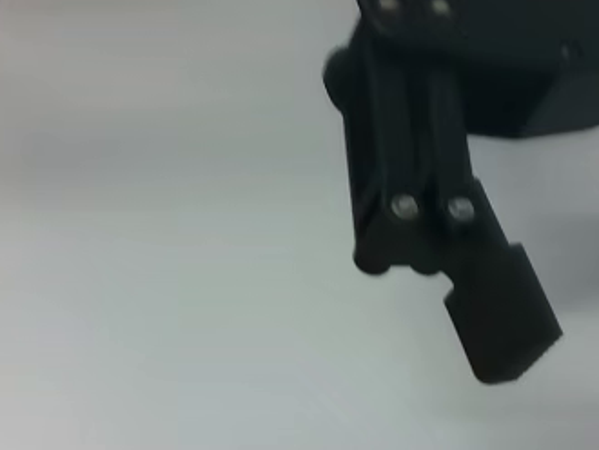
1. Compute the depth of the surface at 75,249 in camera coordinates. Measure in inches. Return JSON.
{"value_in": 15.4}
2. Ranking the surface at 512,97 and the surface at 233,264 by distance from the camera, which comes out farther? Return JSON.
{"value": "surface at 233,264"}
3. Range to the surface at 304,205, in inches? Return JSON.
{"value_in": 15.6}
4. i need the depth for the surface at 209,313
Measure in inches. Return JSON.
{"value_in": 13.8}
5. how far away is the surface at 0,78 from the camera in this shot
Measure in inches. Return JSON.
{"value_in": 20.1}
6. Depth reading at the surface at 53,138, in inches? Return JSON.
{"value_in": 18.0}
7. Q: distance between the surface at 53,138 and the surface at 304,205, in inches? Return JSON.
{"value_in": 4.8}
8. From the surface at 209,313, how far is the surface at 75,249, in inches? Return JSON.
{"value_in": 2.6}
